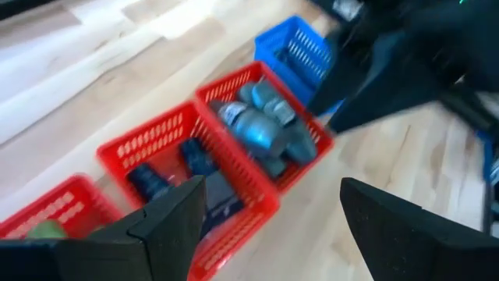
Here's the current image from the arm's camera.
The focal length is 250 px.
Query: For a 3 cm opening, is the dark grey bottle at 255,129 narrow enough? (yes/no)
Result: No.
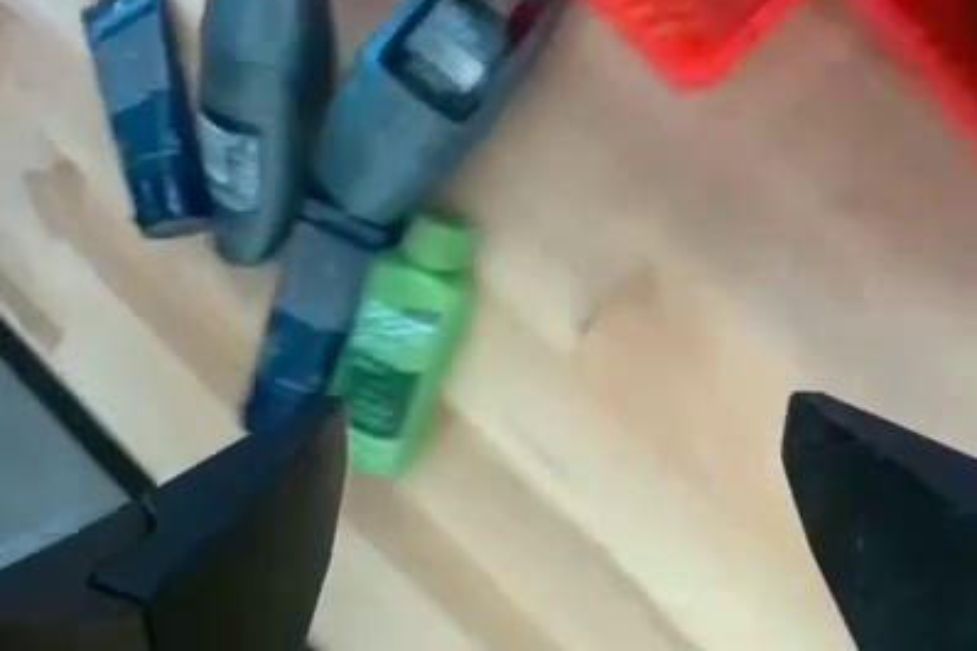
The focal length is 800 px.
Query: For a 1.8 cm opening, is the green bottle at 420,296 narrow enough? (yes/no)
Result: No.
